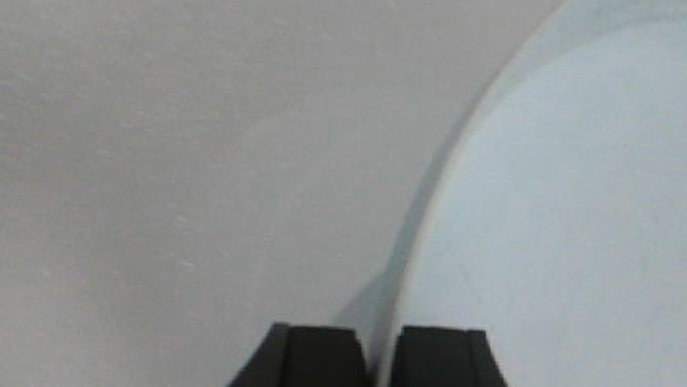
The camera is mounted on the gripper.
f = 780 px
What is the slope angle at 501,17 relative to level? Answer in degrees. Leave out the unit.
0

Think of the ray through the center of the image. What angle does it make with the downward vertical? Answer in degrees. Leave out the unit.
21

